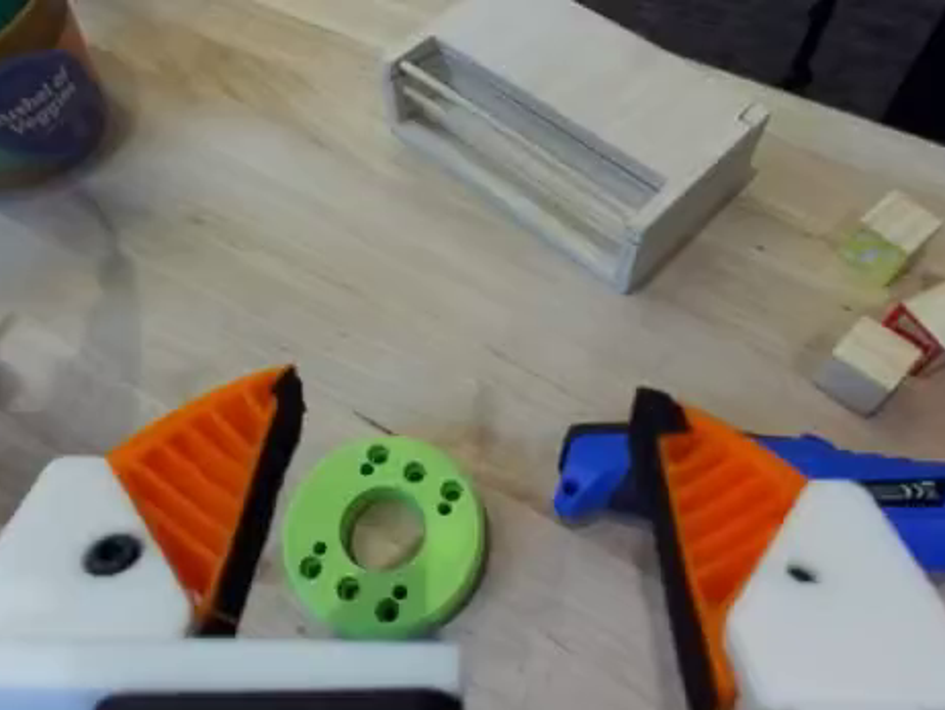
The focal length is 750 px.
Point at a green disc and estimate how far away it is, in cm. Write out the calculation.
Location: (379, 604)
Opposite edges: (283, 538), (483, 538)
Size in pixels = 483 − 283 = 200 px
Actual size ≈ 8.7 cm
Depth = focal length × actual size ÷ size in pixels = 750 × 8.7 ÷ 200 = 32.6 cm
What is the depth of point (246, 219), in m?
0.437
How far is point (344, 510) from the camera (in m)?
0.331
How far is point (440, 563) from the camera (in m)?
0.317
